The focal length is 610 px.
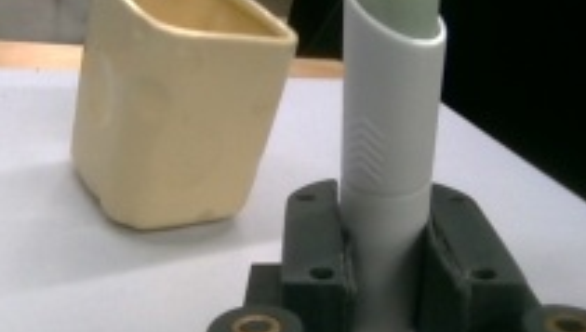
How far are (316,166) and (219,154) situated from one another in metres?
0.146

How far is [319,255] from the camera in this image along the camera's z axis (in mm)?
83

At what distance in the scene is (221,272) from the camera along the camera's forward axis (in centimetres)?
30.1

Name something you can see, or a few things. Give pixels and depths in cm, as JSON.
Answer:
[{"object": "cup", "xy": [179, 99], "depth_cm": 26.7}, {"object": "tube", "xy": [389, 168], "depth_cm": 8.6}]

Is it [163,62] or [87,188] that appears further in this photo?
[87,188]

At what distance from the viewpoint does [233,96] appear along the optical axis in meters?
0.282

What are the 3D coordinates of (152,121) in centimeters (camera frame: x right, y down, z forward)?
(-6.2, -1.9, 27.0)

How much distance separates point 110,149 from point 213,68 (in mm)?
64

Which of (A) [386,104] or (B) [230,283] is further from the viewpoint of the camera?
(B) [230,283]

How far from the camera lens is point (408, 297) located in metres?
0.094

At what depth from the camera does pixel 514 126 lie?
4.330 ft

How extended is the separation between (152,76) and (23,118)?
148 mm

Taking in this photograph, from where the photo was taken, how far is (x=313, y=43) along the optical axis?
1589 mm

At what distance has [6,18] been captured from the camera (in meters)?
2.033

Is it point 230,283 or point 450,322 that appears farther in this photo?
point 230,283

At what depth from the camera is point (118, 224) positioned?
309 mm

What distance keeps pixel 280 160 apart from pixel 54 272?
19.0cm

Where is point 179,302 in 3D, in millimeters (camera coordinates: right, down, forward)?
(-51, 62, 274)
